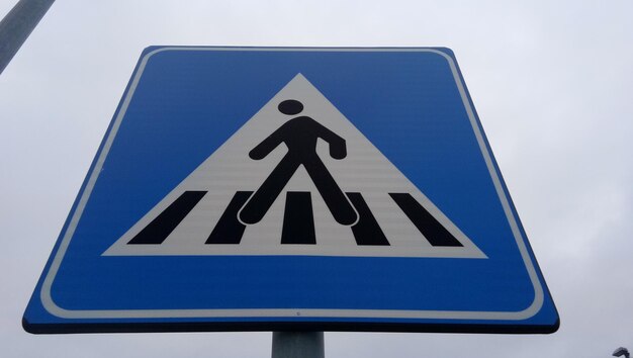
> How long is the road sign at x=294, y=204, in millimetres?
589 mm or so.
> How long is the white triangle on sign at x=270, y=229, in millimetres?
522 mm or so.
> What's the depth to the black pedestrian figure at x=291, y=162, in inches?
35.7 in.
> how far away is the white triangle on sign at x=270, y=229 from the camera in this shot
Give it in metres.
I'd estimate 0.822 m.
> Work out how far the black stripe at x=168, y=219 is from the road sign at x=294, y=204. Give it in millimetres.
About 169 mm apart.
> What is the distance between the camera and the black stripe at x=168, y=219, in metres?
I'd estimate 0.835 m.
